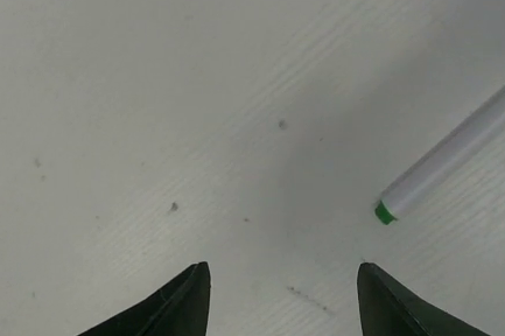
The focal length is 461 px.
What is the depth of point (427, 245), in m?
0.234
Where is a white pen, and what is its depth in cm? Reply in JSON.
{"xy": [464, 147], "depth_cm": 22.0}
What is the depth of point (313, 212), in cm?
23.9
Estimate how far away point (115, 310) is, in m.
0.271
